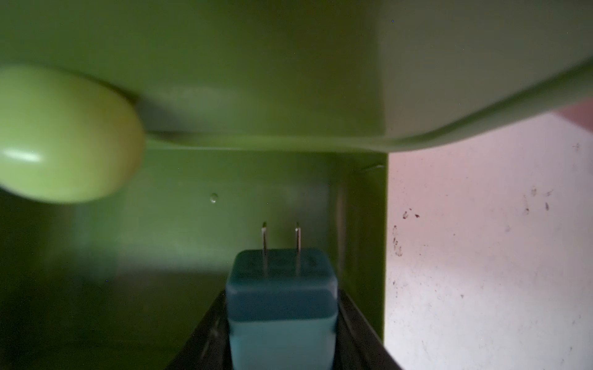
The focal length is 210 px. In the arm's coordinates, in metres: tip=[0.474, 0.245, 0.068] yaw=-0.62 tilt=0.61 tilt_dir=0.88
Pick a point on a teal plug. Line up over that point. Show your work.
Teal plug: at (281, 275)
Where the gripper would land: (289, 303)
Gap right in the image ≈ -0.004 m
Gap up in the image ≈ 0.017 m
Image right, in the arm's axes = (cos(yaw), sin(yaw)) = (cos(-0.62), sin(-0.62)) = (0.814, -0.581)
Image up, in the arm's axes = (-sin(yaw), cos(yaw)) = (0.581, 0.814)
Move = gap right × image right + gap up × image up = -0.004 × (0.814, -0.581) + 0.017 × (0.581, 0.814) = (0.007, 0.016) m
New position = tip + move = (0.474, 0.245) + (0.007, 0.016) = (0.481, 0.261) m
Length of the move = √(0.007² + 0.016²) = 0.017 m
Lined up to begin with (within 0.02 m)? 0.017 < 0.02, so yes
